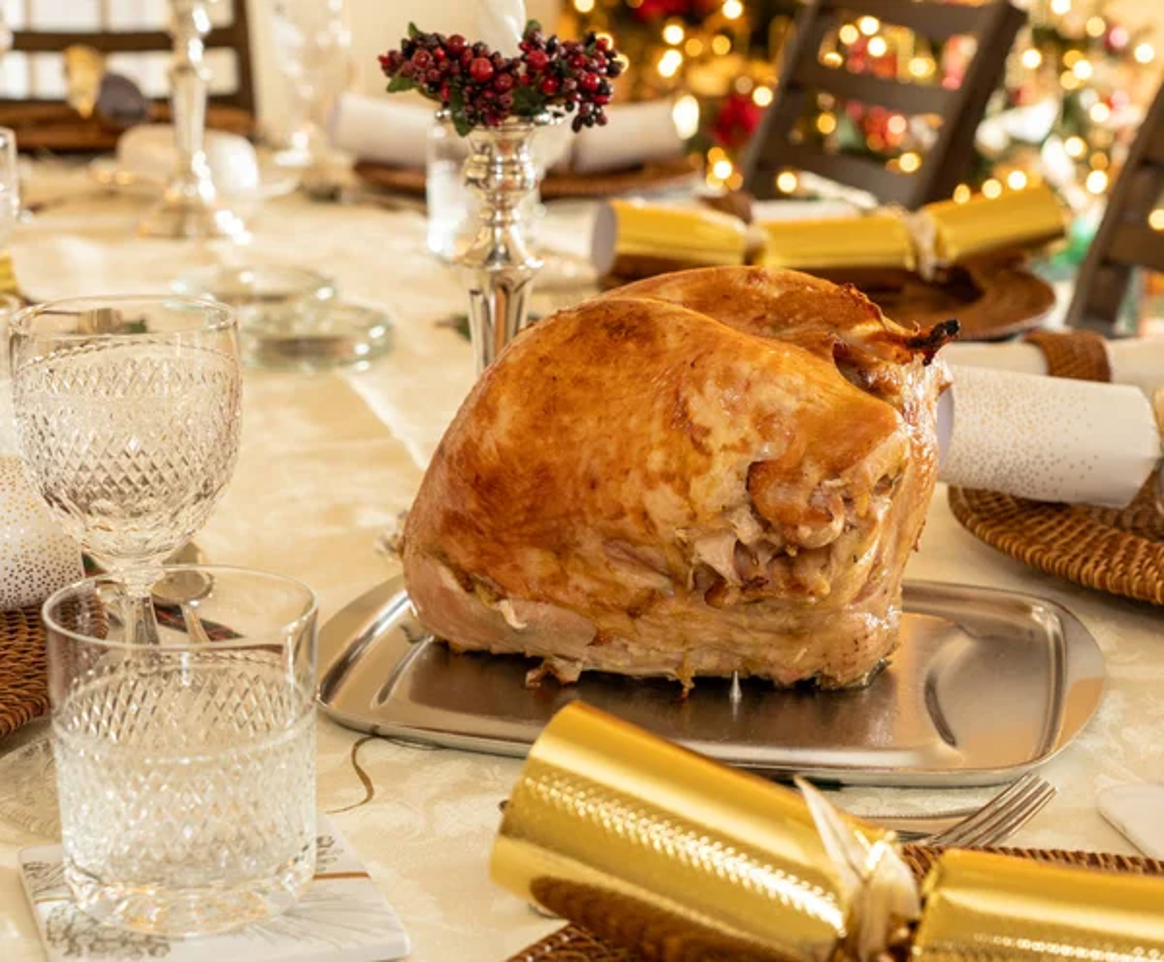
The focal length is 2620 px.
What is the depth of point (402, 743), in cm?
109.1
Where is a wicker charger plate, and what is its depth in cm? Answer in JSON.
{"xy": [551, 181], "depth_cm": 218.8}
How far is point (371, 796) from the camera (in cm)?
105.1
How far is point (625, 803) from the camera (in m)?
0.880
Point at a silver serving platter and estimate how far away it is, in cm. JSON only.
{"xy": [877, 734], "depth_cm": 108.8}
